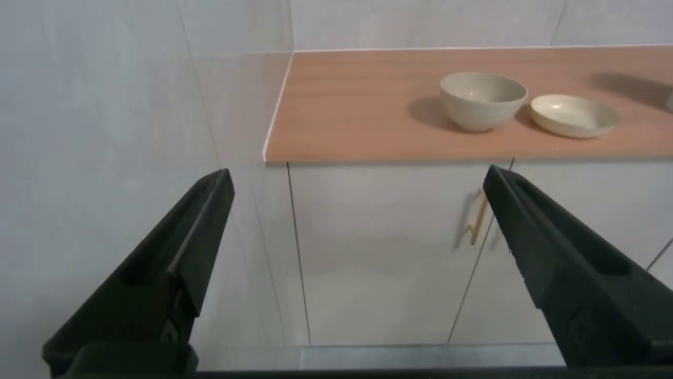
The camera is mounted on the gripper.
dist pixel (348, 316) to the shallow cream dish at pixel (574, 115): 676 millimeters
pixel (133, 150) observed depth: 209 millimeters
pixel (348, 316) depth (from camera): 888 millimeters
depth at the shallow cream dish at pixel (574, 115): 655 millimeters
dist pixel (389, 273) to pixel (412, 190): 245 millimeters
